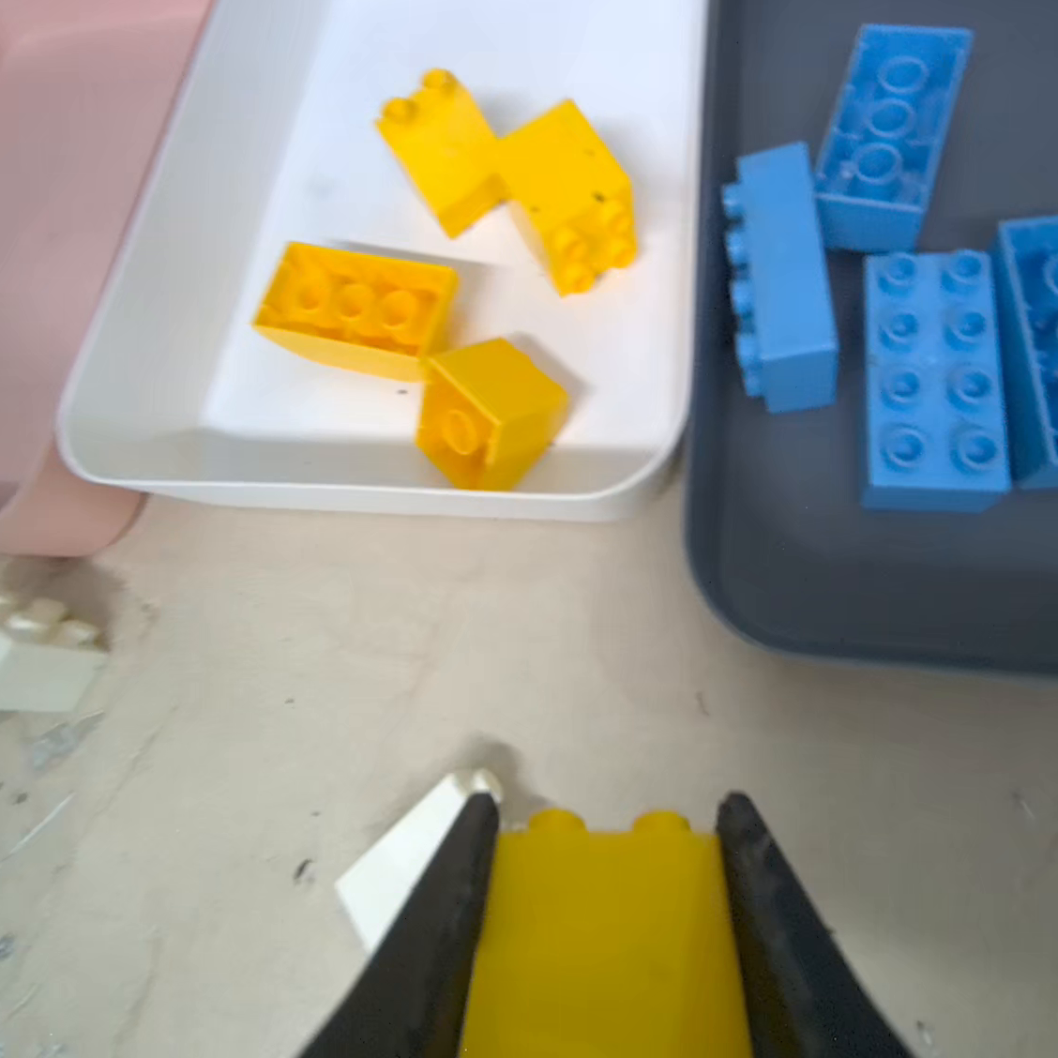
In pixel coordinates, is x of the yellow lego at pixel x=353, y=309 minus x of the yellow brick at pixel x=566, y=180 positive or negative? negative
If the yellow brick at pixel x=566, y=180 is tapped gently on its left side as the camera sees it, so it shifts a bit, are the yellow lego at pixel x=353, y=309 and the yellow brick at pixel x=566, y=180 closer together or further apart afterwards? further apart
